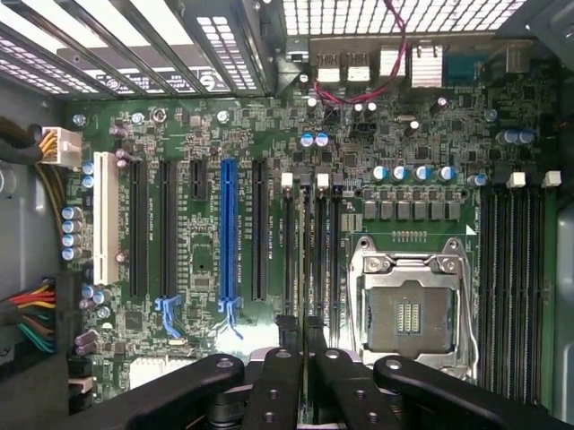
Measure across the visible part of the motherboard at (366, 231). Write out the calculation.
Real size ~ 31.6 cm
Endpoints: (71, 233), (551, 231)
Apparent size = sqrt((551 - 71)**2 + (233 - 231)**2) = 480 px
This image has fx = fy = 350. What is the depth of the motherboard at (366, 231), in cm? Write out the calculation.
Distance = focal length * real size / apparent size = 350 * 31.6 / 480 = 23.0 cm
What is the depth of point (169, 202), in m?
0.24
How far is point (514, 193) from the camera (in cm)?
22.0
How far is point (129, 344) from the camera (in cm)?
24.2
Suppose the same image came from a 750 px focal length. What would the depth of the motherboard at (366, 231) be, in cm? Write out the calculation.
Distance = focal length * real size / apparent size = 750 * 31.6 / 480 = 49.4 cm
